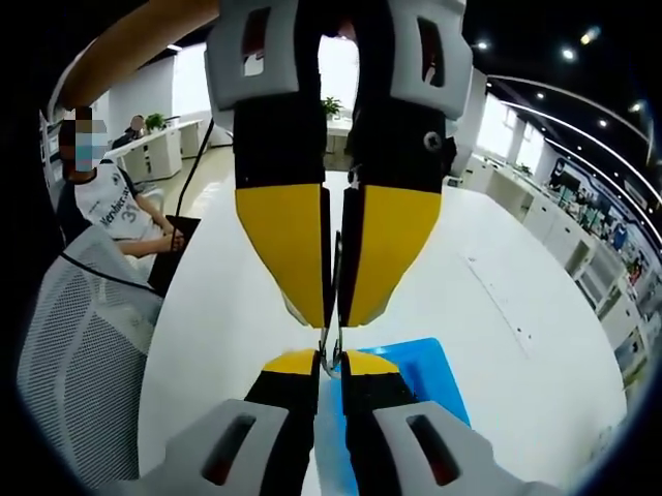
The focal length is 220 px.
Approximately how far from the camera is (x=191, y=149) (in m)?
3.098

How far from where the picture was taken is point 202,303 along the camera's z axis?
0.268 meters

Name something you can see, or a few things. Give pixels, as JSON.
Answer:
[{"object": "tweezers", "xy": [333, 300]}]

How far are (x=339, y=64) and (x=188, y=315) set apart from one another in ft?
13.621

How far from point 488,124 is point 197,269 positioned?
212.17 inches

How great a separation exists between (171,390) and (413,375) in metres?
0.290

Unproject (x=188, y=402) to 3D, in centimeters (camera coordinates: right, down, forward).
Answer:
(-15.9, 16.6, 15.8)

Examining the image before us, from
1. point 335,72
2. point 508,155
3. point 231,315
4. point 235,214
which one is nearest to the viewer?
point 231,315

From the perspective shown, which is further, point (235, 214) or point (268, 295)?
point (235, 214)

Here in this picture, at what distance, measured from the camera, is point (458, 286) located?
356mm

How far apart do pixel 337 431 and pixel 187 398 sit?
0.551 ft

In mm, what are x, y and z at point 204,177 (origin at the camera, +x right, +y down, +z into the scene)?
(-1761, -1036, 2506)

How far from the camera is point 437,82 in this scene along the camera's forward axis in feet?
0.132

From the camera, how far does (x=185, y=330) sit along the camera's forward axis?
22.9cm

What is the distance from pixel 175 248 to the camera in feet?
2.171

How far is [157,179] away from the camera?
244.2cm

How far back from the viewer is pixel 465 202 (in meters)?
0.733

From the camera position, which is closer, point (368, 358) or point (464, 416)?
point (368, 358)
